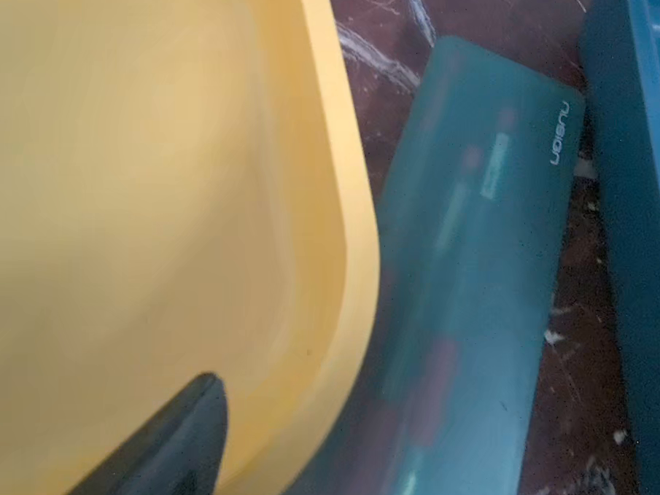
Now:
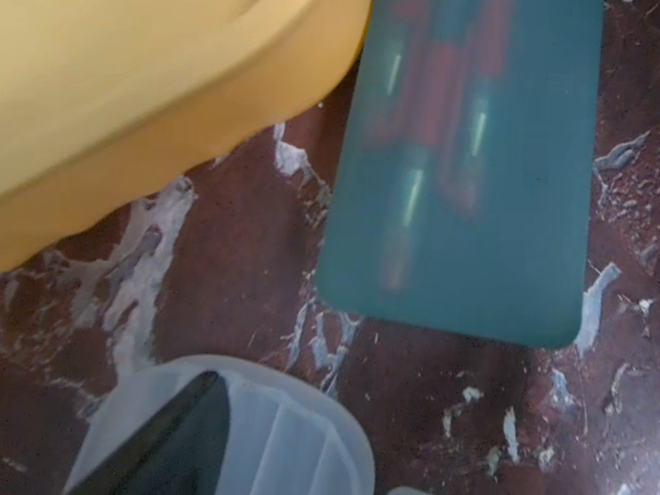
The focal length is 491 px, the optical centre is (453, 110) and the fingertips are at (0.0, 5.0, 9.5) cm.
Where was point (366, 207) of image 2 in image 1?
out of view
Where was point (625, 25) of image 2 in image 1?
[544, 368]
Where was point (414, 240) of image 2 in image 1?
out of view
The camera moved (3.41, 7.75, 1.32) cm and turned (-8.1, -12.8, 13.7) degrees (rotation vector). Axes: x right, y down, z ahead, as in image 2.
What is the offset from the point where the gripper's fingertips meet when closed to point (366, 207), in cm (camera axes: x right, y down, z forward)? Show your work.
Same point in image 1: out of view, so can't triangulate
Estimated depth ≈ 13.1 cm
Right of the camera ≈ -2.3 cm
Down from the camera ≈ 2.4 cm
Offset = (right, down, depth) − fingertips = (-2.3, 2.4, 13.1) − (0.0, 5.0, 9.5) = (-2.3, -2.6, 3.6) cm
Would closing now pinch that exact spot? no
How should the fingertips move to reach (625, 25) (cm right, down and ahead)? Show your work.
Same point in image 1: (544, 368)
Lens distortion: small, but non-square pixels can throw off triangulation
Estimated depth ≈ 16.9 cm
Right of the camera ≈ 5.9 cm
Down from the camera ≈ -2.7 cm
Offset = (right, down, depth) − fingertips = (5.9, -2.7, 16.9) − (0.0, 5.0, 9.5) = (5.9, -7.7, 7.4) cm
Would closing now pinch that exact spot? no
